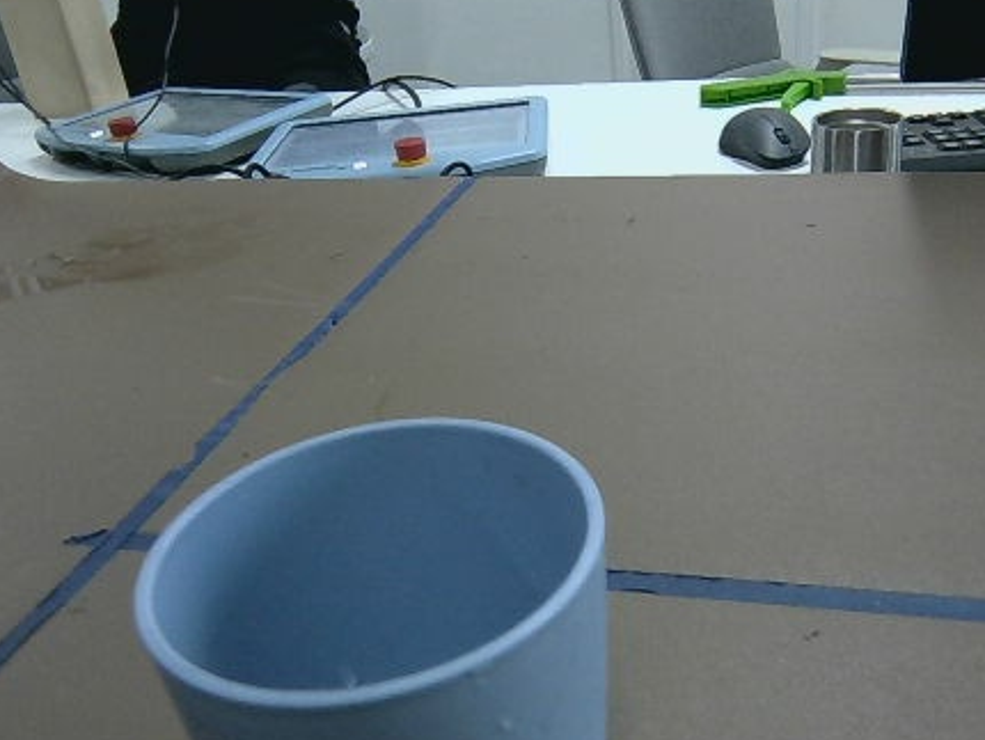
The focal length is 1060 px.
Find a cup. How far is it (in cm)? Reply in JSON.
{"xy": [372, 615], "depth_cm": 22.7}
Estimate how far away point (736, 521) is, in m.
0.354
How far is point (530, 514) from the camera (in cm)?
20.6
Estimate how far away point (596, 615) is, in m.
0.174
